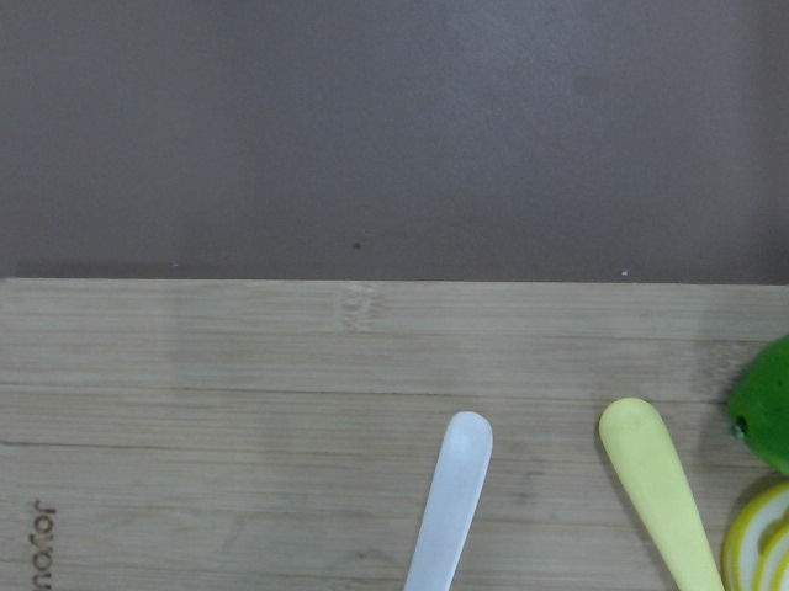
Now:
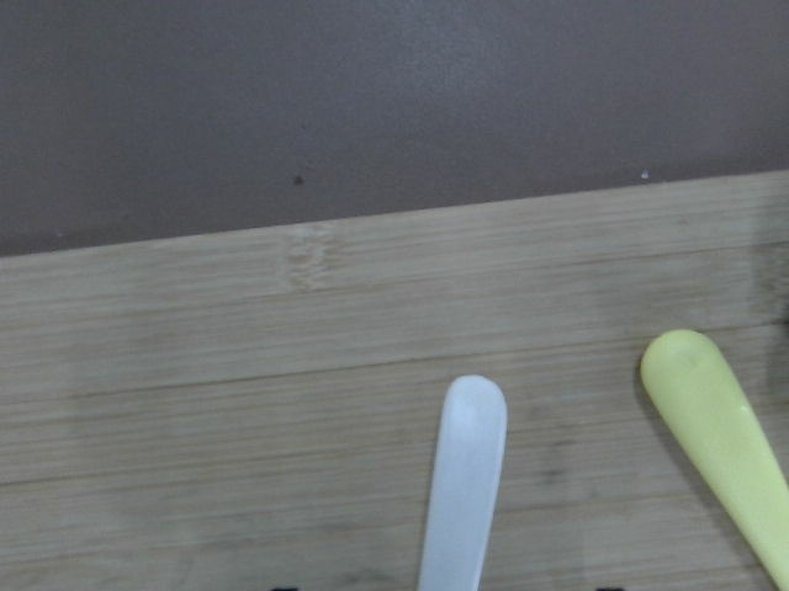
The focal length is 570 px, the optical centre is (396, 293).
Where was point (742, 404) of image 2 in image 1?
[674, 461]
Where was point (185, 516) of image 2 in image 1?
[242, 489]
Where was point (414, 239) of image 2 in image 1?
[438, 303]
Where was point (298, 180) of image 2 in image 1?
[357, 246]
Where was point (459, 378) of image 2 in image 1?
[460, 412]
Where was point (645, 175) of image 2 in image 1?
[625, 273]
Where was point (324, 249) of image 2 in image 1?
[371, 302]
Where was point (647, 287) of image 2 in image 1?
[612, 361]
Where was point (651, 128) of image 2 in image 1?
[634, 237]
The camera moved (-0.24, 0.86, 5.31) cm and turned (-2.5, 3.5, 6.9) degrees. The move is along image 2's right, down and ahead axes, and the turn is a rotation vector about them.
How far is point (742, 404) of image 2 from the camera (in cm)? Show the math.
In image 1: (674, 461)
Lens distortion: small
Without the rotation = (674, 461) rotated by (2.5, -3.5, -6.9) degrees = (645, 399)
Parallax in x = 645 - 742 = -97 px
Pixels from centre = 645 - 396 = 249 px
Depth = (focal length · move right - pixels from centre · move ahead) / parallax = (570 · (-0.24) - 249 · 5.31) / (-97) = (-136.8 - 1322.19) / (-97) = -1458.99 / (-97) = 15.0 cm
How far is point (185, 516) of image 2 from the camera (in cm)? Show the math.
In image 1: (242, 489)
Lens distortion: small
Without the rotation = (242, 489) rotated by (2.5, -3.5, -6.9) degrees = (230, 484)
Parallax in x = 230 - 185 = 45 px
Pixels from centre = 230 - 396 = -166 px
Depth = (focal length · move right - pixels from centre · move ahead) / parallax = (570 · (-0.24) - (-166) · 5.31) / 45 = (-136.8 - (-881.46)) / 45 = 744.66 / 45 = 16.5 cm
